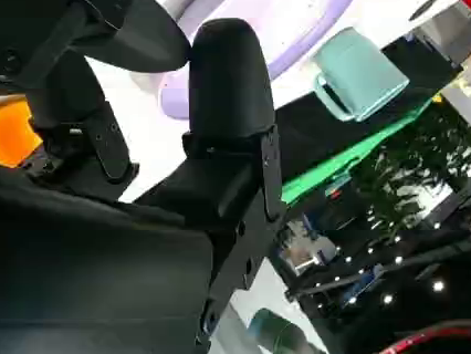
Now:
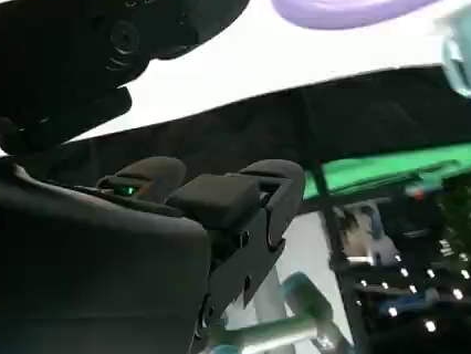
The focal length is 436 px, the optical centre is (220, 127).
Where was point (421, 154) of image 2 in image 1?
[328, 163]
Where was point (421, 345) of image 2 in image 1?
[389, 319]
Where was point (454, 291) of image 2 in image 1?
[396, 259]
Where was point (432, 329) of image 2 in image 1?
[390, 300]
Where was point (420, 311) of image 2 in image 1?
[374, 288]
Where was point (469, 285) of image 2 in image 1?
[405, 249]
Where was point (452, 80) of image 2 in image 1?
[333, 110]
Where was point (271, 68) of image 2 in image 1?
[176, 150]
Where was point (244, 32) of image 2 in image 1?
[144, 134]
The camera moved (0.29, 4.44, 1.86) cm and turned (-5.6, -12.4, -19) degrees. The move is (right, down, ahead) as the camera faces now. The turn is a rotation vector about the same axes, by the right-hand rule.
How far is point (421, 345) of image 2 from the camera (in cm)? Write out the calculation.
Same point in image 1: (389, 319)
Lens distortion: small
Without the rotation = (389, 319) rotated by (5.6, 12.4, 19) degrees = (424, 348)
Shift in x = 424 - 421 = 3 px, too small to triangulate
Depth ≈ 434.8 cm
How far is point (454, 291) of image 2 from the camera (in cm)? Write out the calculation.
Same point in image 1: (396, 259)
Lens distortion: small
Without the rotation = (396, 259) rotated by (5.6, 12.4, 19) degrees = (456, 295)
Shift in y = 295 - 291 = 4 px, too small to triangulate
Depth ≈ 423.6 cm
